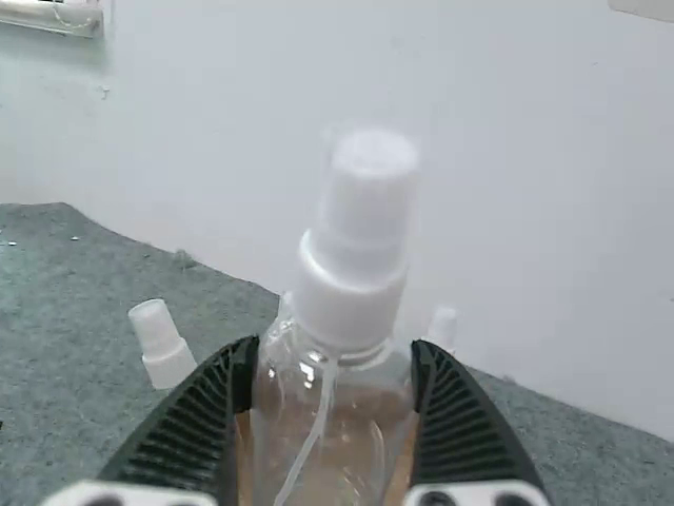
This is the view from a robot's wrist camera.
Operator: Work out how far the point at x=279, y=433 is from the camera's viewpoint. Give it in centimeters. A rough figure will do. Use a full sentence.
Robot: The point at x=279, y=433 sits 12 cm from the camera.
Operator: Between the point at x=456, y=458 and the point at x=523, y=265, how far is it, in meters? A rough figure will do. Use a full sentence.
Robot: distance from the point at x=523, y=265 to the point at x=456, y=458 is roughly 0.47 m
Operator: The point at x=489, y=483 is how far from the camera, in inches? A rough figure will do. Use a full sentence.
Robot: From where the picture was taken, the point at x=489, y=483 is about 3 in away.
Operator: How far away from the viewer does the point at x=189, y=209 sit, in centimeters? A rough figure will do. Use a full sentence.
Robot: The estimated depth of the point at x=189, y=209 from the camera is 67 cm.
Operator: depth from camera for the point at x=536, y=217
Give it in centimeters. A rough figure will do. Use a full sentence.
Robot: From the lens, the point at x=536, y=217 is about 50 cm away.
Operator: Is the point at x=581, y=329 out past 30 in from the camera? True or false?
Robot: False
